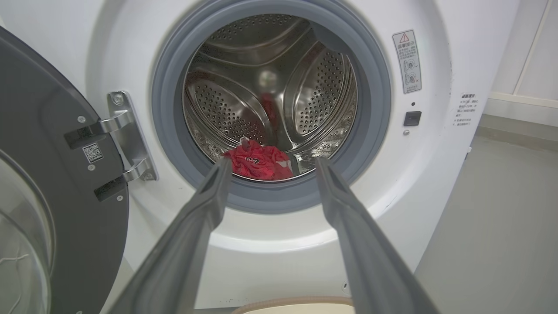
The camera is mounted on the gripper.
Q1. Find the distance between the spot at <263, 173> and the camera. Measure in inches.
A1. 18.9 in

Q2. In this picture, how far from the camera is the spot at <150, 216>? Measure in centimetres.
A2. 35.5 cm

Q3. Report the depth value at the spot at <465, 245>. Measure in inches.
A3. 25.3 in

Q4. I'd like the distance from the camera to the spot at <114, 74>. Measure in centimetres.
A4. 26.8 cm

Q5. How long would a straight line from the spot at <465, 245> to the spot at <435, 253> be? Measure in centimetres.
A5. 11.2 cm

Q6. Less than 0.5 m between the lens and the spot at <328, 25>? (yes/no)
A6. yes

